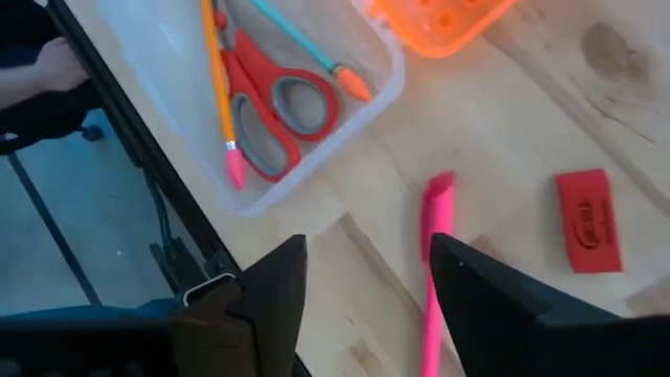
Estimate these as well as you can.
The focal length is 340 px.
Suppose the picture is spun 180°: on which side of the red-handled scissors does the red eraser land, right or left?
Answer:
left
On a mirror-reversed display of this view, which side of the red eraser would the red-handled scissors show up on, right or left?
Answer:
right
If the gripper ignored the item closer to the image's top edge, which of the red-handled scissors or the red eraser would it pick?
Answer:
the red eraser
If the photo is trimmed a little at a time from the bottom, which of the red eraser or the red-handled scissors gets cut off first?
Answer:
the red eraser
